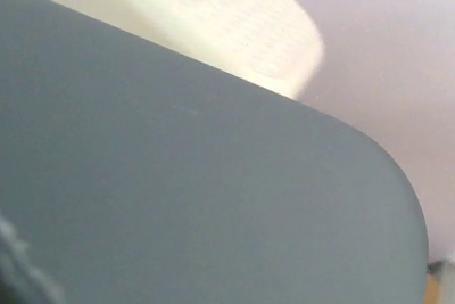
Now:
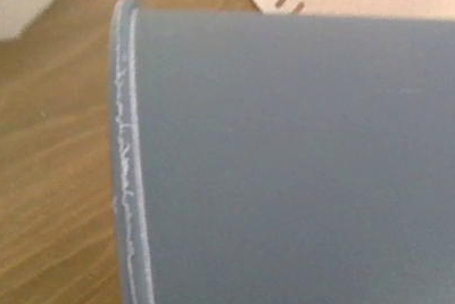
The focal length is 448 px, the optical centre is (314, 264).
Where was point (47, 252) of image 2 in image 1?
out of view
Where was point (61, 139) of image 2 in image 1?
out of view
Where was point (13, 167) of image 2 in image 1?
out of view
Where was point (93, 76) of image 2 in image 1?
out of view
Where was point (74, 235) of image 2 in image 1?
out of view
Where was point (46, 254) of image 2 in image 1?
out of view
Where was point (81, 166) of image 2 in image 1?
out of view
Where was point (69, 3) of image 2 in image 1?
out of view
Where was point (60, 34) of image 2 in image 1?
out of view
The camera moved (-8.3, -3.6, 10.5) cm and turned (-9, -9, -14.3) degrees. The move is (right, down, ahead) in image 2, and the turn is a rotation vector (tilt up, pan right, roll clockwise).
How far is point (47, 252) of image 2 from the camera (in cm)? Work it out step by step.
In image 1: out of view, so can't triangulate
Depth ≈ 20.4 cm
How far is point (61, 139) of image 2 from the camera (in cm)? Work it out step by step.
In image 1: out of view, so can't triangulate
Depth ≈ 21.7 cm
